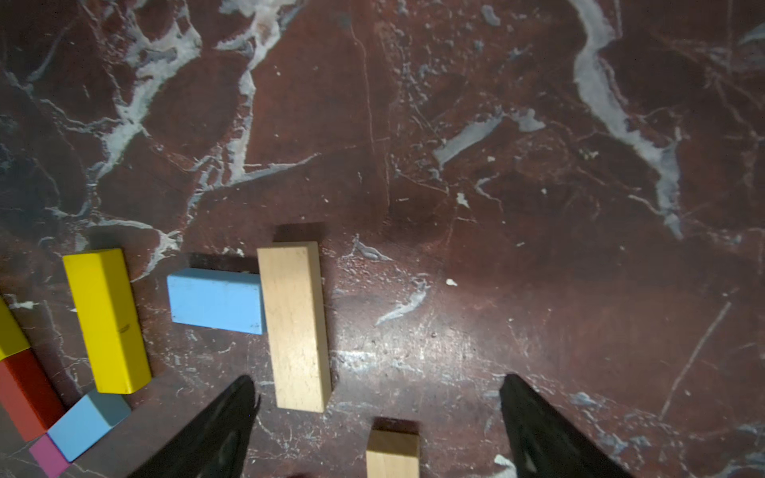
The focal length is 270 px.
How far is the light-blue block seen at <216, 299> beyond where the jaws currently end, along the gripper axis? 2.3 in from the fingertips.
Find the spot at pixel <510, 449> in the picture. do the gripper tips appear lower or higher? The gripper tips are higher in the picture.
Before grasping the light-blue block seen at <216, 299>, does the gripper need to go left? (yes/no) yes
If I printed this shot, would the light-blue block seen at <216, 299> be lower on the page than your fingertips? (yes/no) No.
